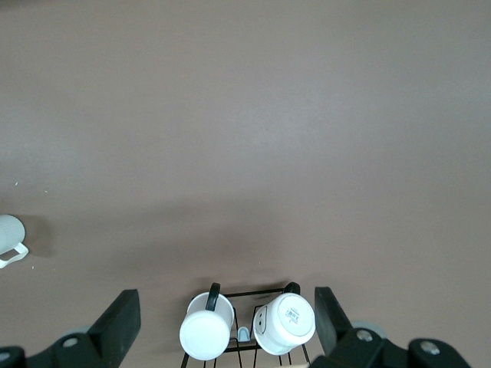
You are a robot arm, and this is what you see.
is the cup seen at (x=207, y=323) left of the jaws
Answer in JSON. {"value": true}
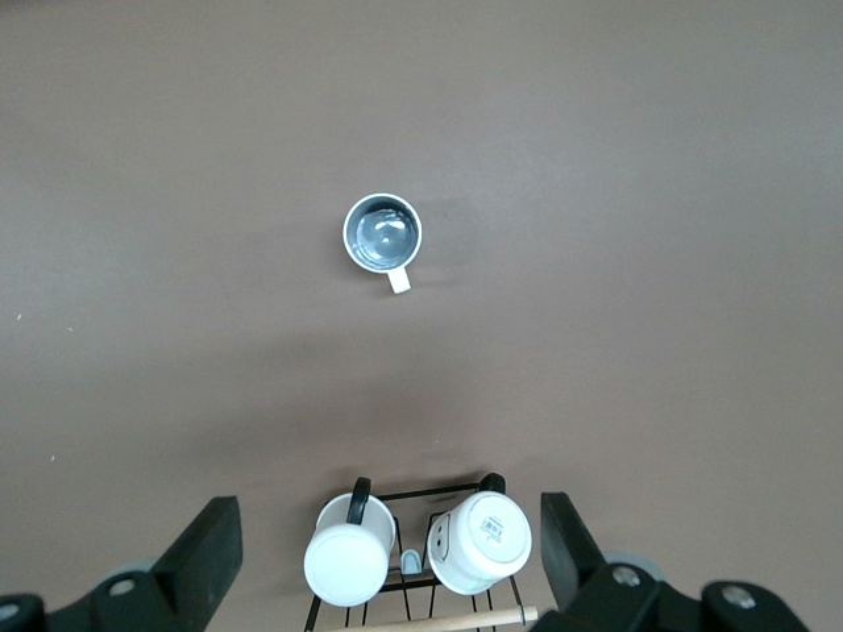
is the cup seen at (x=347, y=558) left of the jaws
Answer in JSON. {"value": true}
